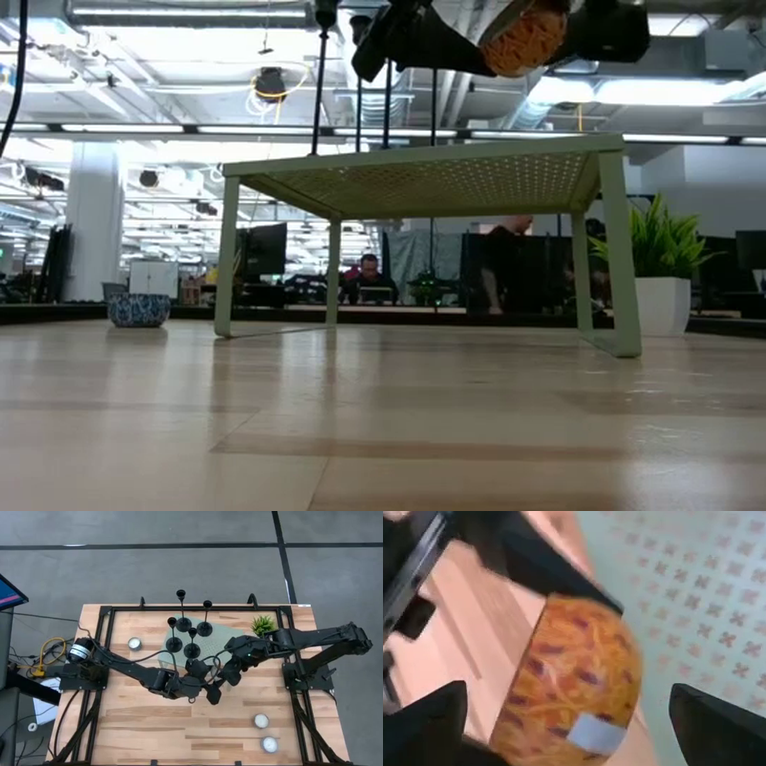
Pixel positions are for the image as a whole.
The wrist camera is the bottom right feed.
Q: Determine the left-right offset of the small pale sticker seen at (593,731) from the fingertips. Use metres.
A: Right: 0.005 m.
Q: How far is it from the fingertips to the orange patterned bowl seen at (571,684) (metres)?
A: 0.016 m.
